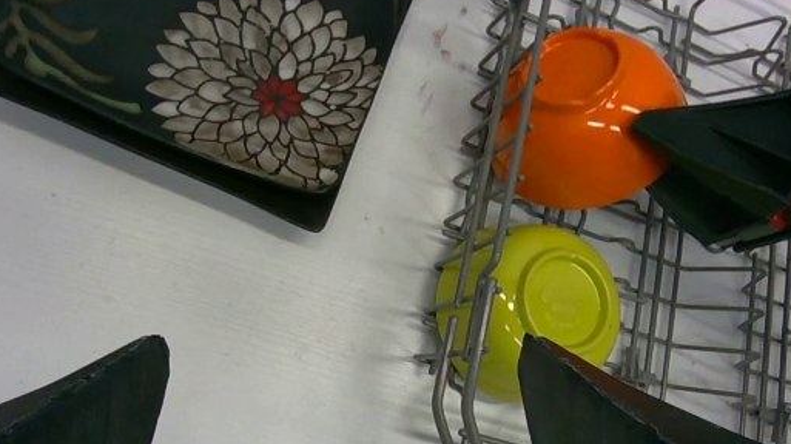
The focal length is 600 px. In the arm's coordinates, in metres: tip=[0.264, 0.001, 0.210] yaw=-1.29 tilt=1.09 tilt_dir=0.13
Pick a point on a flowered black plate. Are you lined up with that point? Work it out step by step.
Flowered black plate: at (215, 50)
Going straight down, the gripper lands at: (250, 399)
Gap right in the image ≈ -0.031 m
Gap up in the image ≈ 0.194 m
Image right, in the arm's axes = (cos(yaw), sin(yaw)) = (cos(-1.29), sin(-1.29)) = (0.277, -0.961)
Image up, in the arm's axes = (-sin(yaw), cos(yaw)) = (0.961, 0.277)
Move = gap right * image right + gap up * image up = -0.031 * (0.277, -0.961) + 0.194 * (0.961, 0.277) = (0.178, 0.084) m
Goal = tip + move = (0.264, 0.001) + (0.178, 0.084) = (0.442, 0.085) m
Length of the move = sqrt(0.178^2 + 0.084^2) = 0.197 m
Lined up (within 0.02 m)? 0.197 >= 0.02, so no
